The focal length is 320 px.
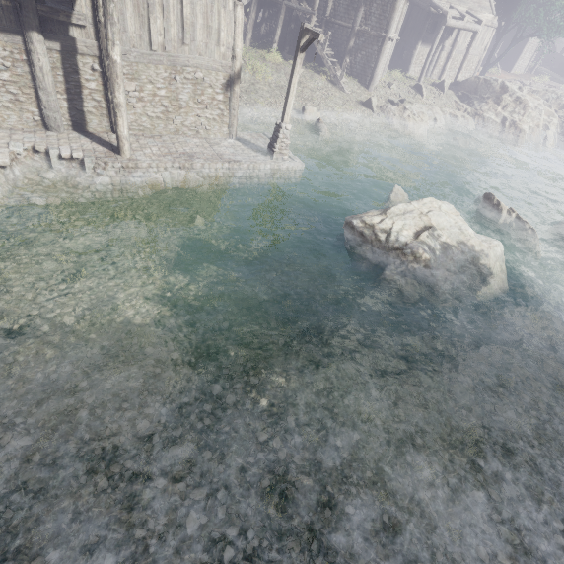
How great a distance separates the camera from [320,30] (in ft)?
76.8

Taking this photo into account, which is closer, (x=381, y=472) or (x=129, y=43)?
(x=381, y=472)

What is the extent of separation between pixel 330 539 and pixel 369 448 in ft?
6.08

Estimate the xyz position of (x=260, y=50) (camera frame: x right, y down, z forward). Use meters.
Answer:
(-1.61, -17.78, 23.95)

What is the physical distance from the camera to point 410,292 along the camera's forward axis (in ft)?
34.4

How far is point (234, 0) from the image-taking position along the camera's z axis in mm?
11815

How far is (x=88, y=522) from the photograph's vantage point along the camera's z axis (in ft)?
16.9

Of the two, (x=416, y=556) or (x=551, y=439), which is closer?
(x=416, y=556)

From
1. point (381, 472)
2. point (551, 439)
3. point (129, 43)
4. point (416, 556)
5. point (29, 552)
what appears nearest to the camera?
point (29, 552)

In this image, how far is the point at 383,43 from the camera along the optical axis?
883 inches

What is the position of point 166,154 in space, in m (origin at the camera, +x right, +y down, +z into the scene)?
(-4.59, -5.08, 12.54)

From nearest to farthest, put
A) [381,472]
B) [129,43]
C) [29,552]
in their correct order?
[29,552] < [381,472] < [129,43]

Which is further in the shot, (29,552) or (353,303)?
(353,303)

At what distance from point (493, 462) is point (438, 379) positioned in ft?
6.91

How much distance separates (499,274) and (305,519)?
11.3 metres

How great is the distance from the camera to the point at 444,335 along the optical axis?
381 inches

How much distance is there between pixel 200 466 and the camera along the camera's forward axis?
19.6ft

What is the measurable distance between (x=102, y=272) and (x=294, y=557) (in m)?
8.15

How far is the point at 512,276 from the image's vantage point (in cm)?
1311

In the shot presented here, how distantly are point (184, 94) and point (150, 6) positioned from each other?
2934 mm

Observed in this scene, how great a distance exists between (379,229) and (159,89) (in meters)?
10.4

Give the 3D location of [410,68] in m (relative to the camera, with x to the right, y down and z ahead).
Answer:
(12.29, -20.38, 29.43)

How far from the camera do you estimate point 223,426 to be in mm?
6584
